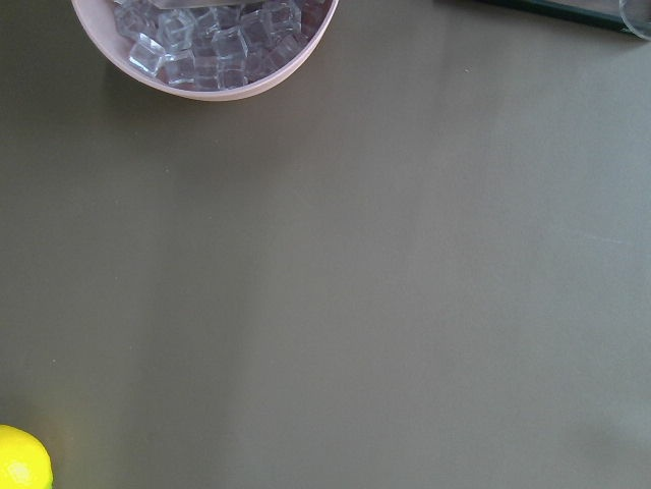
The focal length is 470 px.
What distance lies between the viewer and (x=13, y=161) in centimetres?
42.6

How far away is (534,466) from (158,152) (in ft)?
1.468

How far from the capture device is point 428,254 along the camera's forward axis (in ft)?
1.405

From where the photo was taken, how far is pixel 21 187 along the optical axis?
1.398 feet

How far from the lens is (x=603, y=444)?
431 mm

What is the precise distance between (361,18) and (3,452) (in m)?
0.484

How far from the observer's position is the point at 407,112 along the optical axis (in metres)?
0.427

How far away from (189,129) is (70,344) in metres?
0.224

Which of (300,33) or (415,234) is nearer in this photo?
(300,33)

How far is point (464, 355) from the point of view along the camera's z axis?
429 millimetres

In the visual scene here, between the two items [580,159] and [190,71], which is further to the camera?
[580,159]

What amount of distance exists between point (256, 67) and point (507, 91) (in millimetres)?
225

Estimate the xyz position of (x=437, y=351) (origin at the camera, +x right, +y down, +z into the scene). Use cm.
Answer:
(10.1, 9.9, 42.9)

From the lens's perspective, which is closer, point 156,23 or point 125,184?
point 156,23

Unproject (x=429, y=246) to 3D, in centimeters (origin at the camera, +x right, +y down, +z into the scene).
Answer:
(9.4, 0.3, 42.8)

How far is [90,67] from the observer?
425mm

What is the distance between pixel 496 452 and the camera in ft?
1.412

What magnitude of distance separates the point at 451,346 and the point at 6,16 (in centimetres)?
50.3

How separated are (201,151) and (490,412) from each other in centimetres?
35.5

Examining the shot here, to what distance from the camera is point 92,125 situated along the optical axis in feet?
1.397

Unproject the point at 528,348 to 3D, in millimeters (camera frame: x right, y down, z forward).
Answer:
(184, 97, 429)
